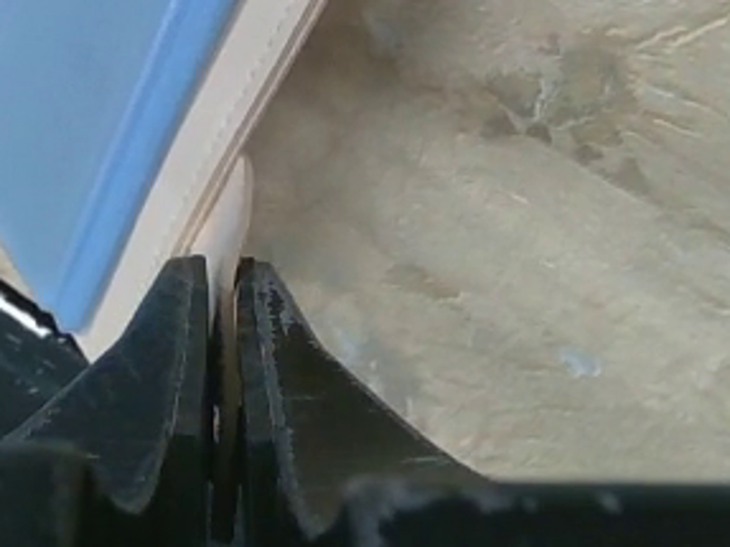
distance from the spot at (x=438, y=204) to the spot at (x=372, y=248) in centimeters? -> 1.7 cm
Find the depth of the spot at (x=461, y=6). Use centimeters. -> 16.6 cm
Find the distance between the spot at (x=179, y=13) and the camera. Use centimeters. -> 14.5 cm
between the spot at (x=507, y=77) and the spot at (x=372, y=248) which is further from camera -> The spot at (x=372, y=248)
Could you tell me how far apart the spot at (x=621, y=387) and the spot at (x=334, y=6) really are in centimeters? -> 8.7 cm
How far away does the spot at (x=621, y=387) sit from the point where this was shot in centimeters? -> 19.4 cm
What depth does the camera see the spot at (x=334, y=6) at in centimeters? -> 17.3 cm
